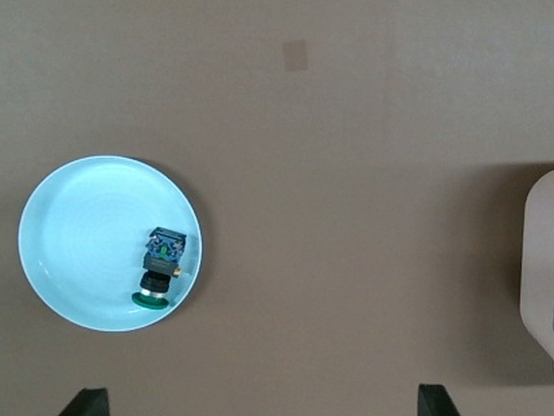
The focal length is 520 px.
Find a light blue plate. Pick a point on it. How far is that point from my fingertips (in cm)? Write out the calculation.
Where the fingertips would meet: pixel (267, 395), depth: about 16.4 cm
Light blue plate: pixel (88, 220), depth: about 54.0 cm
Ahead = object depth - fingertip depth = 54.0 - 16.4 = 37.6 cm
Right of the fingertips: about -21.0 cm
Down from the fingertips: about -4.0 cm
Distance = sqrt(ahead^2 + right^2 + down^2) = sqrt(37.6^2 + (-21.0)^2 + (-4.0)^2) = 43.3 cm
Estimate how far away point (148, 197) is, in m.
0.538
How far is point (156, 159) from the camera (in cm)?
53.6
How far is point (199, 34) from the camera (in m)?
0.518
